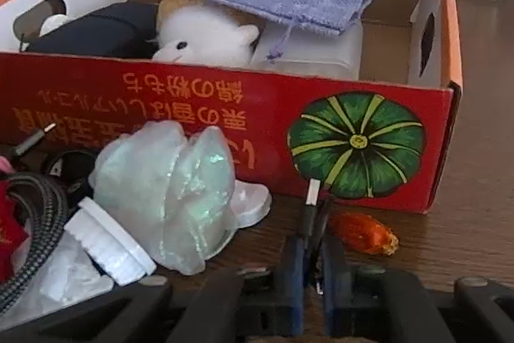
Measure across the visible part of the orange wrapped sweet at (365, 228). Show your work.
Actual span ≈ 1.7 cm
Opposite edges: (359, 252), (369, 215)
Apparent span = sqrt((369 - 359)^2 + (252 - 215)^2) = 38 px
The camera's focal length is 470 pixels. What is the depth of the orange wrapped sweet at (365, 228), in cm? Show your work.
Depth = focal length * actual span / apparent span = 470 * 1.7 / 38 = 21.0 cm
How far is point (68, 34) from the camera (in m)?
0.298
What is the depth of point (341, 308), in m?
0.091
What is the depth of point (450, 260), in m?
0.198
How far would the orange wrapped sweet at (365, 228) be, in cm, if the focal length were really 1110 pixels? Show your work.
Depth = focal length * actual span / apparent span = 1110 * 1.7 / 38 = 49.7 cm
